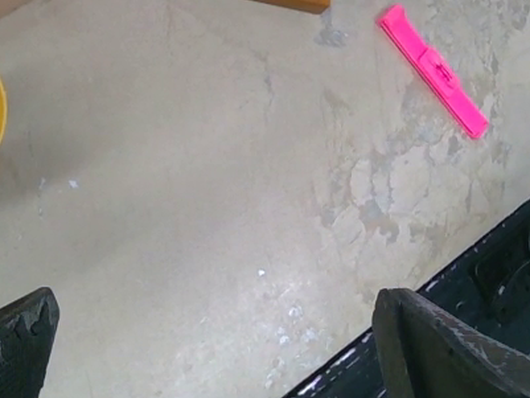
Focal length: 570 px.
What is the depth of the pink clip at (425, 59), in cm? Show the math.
Physical size ≈ 16.1 cm
Edge pixels: (386, 10), (484, 131)
Size in pixels = √((484 - 386)² + (131 - 10)²) = 156 px
Distance = focal length × physical size / size in pixels = 570 × 16.1 / 156 = 58.8 cm
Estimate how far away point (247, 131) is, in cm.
48.2
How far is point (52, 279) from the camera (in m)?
0.41
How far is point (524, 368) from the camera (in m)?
0.10
